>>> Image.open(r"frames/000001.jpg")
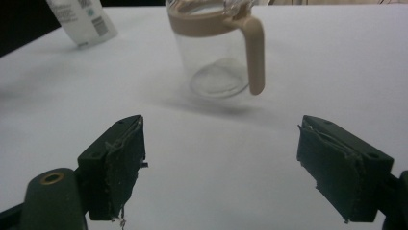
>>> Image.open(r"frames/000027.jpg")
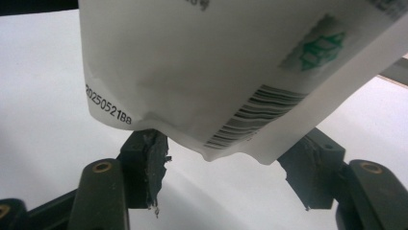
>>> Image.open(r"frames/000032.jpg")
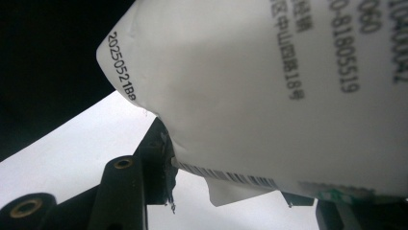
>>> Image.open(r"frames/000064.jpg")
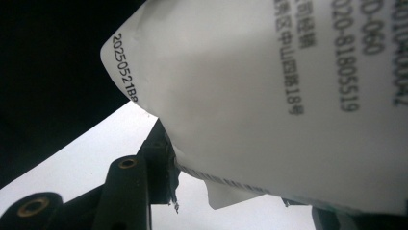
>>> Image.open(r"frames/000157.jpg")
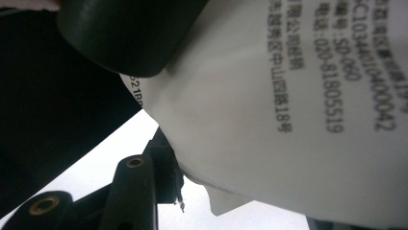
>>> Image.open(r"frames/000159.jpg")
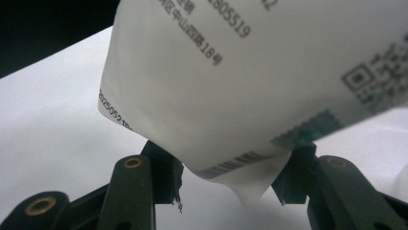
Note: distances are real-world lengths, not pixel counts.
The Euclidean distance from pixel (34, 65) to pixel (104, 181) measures 27.9 centimetres.
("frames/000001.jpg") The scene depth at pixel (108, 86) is 29.9 centimetres.
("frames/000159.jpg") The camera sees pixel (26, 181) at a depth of 15.9 centimetres.
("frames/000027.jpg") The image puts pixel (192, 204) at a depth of 13.8 centimetres.
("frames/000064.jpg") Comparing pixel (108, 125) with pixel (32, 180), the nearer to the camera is pixel (32, 180).
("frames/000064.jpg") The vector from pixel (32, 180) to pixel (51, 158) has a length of 4.2 centimetres.
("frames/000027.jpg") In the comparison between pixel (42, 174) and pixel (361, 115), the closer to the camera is pixel (42, 174).
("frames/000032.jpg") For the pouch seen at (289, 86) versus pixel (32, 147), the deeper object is pixel (32, 147).
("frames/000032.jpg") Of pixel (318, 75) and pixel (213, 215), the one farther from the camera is pixel (213, 215).
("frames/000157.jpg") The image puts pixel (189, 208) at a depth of 21.3 centimetres.
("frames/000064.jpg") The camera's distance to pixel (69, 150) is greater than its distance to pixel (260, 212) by 16.3 centimetres.
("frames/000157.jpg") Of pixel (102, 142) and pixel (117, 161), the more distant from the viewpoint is pixel (102, 142).
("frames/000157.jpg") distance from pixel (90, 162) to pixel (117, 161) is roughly 5.6 centimetres
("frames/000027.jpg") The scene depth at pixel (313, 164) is 7.1 centimetres.
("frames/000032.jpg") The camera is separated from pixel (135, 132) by 28.2 centimetres.
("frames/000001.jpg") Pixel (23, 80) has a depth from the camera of 34.5 centimetres.
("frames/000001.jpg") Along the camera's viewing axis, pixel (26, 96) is 31.2 centimetres out.
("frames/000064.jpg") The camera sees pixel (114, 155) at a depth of 28.8 centimetres.
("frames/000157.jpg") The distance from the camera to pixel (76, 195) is 28.6 centimetres.
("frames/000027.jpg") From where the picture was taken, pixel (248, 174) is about 16.3 centimetres away.
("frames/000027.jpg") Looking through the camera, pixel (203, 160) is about 16.5 centimetres away.
